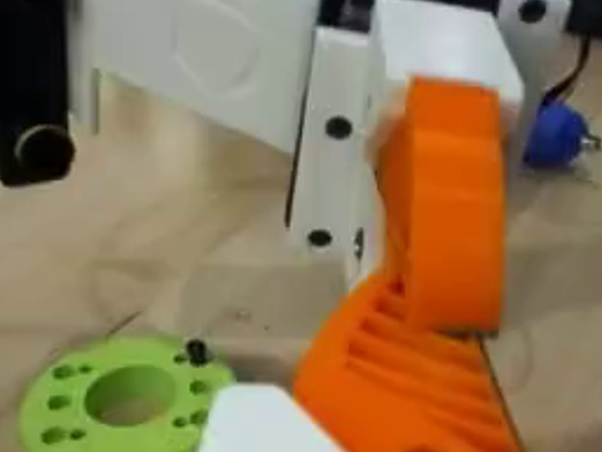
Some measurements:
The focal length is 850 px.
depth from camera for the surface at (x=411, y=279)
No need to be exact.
16cm.
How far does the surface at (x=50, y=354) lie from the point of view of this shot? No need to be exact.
43cm.
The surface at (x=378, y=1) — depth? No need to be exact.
22cm.
